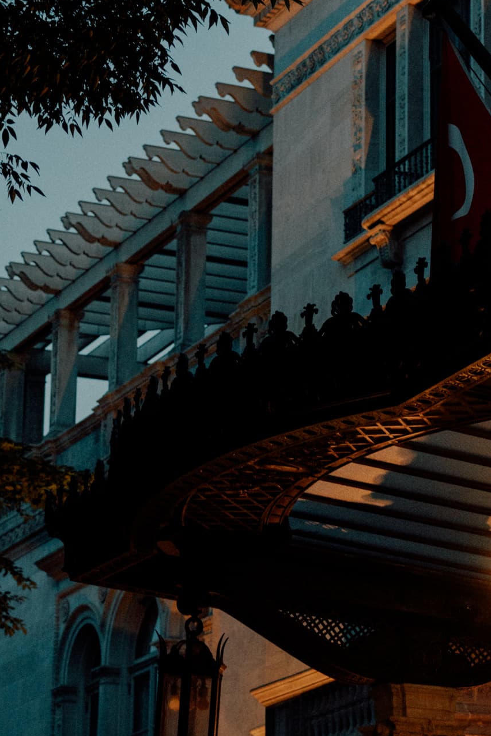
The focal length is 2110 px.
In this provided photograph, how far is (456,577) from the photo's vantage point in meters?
13.5

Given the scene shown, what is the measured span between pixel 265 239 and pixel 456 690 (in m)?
18.0

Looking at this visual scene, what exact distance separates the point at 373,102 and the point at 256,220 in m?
4.91

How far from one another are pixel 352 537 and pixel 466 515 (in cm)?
113

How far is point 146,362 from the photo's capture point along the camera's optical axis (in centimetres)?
3595

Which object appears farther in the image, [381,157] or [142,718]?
[142,718]

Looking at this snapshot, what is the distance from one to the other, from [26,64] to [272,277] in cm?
1450

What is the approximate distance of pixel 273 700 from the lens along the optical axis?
2469 centimetres

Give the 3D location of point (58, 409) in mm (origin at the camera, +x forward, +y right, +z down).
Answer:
(38422, -3371, 744)

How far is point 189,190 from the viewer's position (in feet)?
113

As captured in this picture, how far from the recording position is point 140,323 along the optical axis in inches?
1491

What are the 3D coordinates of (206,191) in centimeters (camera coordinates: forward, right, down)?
(3377, -62, -282)

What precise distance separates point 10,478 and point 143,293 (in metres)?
14.4

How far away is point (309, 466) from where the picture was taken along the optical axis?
11.2m

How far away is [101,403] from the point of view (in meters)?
35.5

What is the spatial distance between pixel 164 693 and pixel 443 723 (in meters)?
2.18

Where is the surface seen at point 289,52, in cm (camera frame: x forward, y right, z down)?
(3012, 62, -449)

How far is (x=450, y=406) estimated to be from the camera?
10.2 m

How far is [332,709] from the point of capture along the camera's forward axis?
76.5ft
